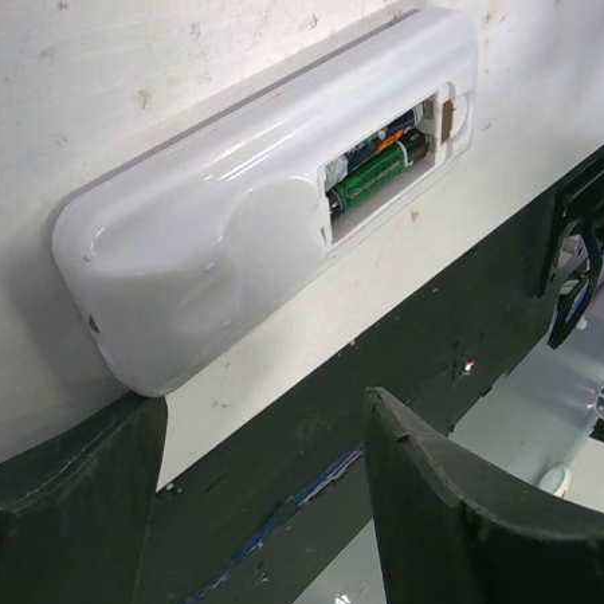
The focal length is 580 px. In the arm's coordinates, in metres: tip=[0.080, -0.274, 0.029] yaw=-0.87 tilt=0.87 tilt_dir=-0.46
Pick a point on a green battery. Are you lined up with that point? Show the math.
Green battery: pixel (385, 167)
Spot straight below the gripper: (206, 361)
Error right in the image ~ 0.050 m
Error up in the image ~ 0.048 m
Image right, in the arm's axes = (cos(yaw), sin(yaw)) = (cos(-0.87), sin(-0.87)) = (0.645, -0.764)
Image up, in the arm's axes = (-sin(yaw), cos(yaw)) = (0.764, 0.645)
Move = error right * image right + error up * image up = 0.050 * (0.645, -0.764) + 0.048 * (0.764, 0.645) = (0.069, -0.007) m
Goal = tip + move = (0.080, -0.274) + (0.069, -0.007) = (0.149, -0.281) m
Distance to move = sqrt(0.069**2 + (-0.007)**2) = 0.069 m
Lined up (within 0.02 m)? 0.069 >= 0.02, so no
